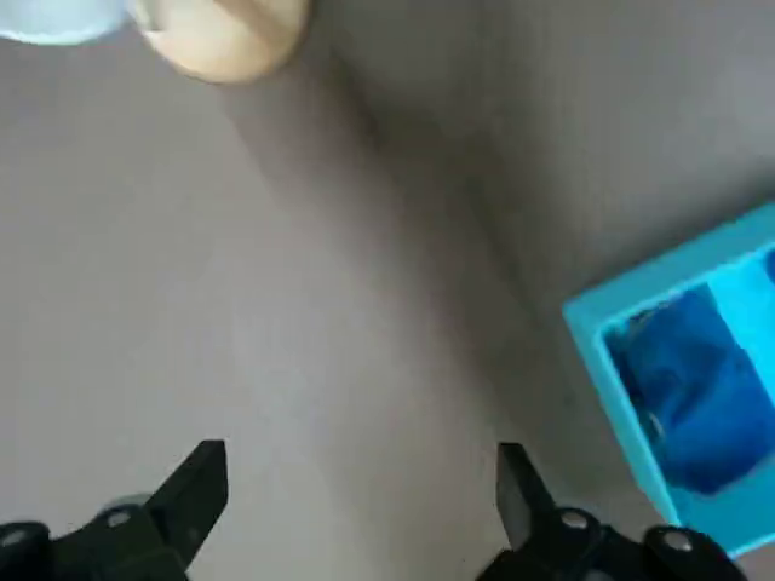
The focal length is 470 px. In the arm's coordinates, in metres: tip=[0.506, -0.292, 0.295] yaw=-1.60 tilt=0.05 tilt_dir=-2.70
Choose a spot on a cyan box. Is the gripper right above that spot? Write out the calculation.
Cyan box: pixel (739, 515)
Where the gripper would land: (378, 296)
Gap right in the picture ≈ 0.327 m
Gap up in the picture ≈ -0.193 m
Picture right, in the arm's axes = (cos(yaw), sin(yaw)) = (cos(-1.60), sin(-1.60)) = (-0.029, -1.000)
Picture up, in the arm's axes = (-sin(yaw), cos(yaw)) = (1.000, -0.029)
Move = gap right * picture right + gap up * picture up = 0.327 * (-0.029, -1.000) + (-0.193) * (1.000, -0.029) = (-0.202, -0.321) m
Goal = tip + move = (0.506, -0.292) + (-0.202, -0.321) = (0.304, -0.613) m
Distance to move = sqrt((-0.202)^2 + (-0.321)^2) = 0.379 m
Lined up (within 0.02 m)? 0.379 >= 0.02, so no
